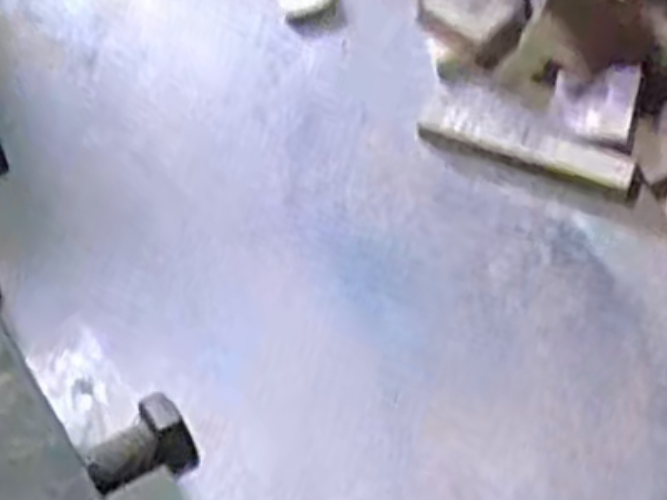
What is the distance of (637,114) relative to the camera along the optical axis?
158.9 centimetres

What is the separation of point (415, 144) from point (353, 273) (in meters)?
0.198

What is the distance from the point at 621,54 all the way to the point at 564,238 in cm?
31.7

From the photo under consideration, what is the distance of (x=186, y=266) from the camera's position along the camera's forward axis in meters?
1.709

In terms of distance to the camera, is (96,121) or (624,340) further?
(96,121)

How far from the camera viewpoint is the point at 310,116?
1706 mm

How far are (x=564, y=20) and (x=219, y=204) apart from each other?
552 mm

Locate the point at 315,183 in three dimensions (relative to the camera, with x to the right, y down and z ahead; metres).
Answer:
(-0.026, -0.095, 1.702)

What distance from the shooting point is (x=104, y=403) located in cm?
142.8

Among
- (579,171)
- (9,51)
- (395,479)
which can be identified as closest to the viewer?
(395,479)

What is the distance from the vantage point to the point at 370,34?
1.740 metres

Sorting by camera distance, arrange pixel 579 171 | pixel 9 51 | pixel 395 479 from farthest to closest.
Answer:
pixel 9 51 > pixel 579 171 > pixel 395 479

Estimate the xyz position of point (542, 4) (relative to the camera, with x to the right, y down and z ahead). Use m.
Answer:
(0.292, -0.344, 1.666)

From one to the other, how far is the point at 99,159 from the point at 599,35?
2.401 ft

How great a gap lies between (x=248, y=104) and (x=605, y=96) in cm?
50.1

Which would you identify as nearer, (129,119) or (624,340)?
(624,340)

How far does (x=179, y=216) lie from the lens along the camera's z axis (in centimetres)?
170.8

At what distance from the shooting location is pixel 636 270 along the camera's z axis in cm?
153.6

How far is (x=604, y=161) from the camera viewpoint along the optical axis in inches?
62.30

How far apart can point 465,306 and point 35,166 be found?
0.633 m

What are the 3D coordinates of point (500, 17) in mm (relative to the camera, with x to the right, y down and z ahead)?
(233, -324, 1663)

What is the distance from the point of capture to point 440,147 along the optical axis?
1.638m
